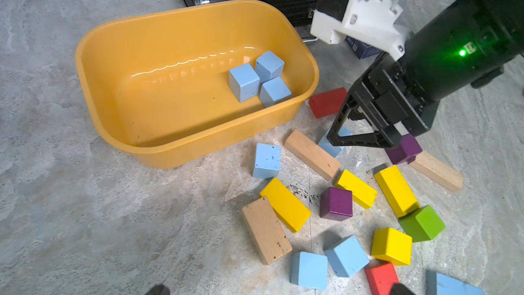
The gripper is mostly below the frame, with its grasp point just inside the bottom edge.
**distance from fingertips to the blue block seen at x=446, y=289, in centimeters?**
26.2 cm

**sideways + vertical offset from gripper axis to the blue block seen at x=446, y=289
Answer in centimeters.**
19.4 cm right, then 14.5 cm down

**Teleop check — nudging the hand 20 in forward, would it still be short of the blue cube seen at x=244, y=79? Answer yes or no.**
No

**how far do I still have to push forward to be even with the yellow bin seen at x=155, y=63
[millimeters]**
255 mm

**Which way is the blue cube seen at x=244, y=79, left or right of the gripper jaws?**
Left

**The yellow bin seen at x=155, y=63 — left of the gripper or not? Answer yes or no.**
Yes

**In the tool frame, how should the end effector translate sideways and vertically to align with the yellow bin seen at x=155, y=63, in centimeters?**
16.3 cm left, then 6.9 cm up

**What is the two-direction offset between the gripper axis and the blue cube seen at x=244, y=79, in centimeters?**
4.4 cm left, then 5.2 cm up

